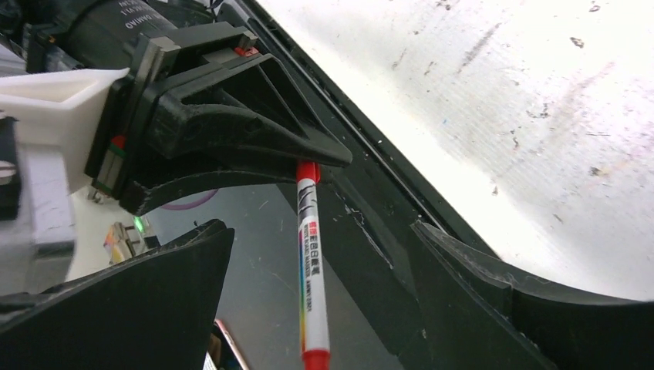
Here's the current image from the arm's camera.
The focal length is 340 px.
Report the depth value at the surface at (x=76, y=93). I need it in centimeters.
Roughly 10.9 cm from the viewpoint.

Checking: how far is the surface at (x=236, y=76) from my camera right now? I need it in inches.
Somewhere near 6.1 in.

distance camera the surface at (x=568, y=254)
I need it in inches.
That's 10.1 in.

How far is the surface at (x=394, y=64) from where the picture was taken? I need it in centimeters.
It's 34.1 cm away.

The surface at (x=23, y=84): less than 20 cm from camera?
yep

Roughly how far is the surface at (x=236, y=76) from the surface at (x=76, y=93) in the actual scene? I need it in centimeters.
That's roughly 6.5 cm.

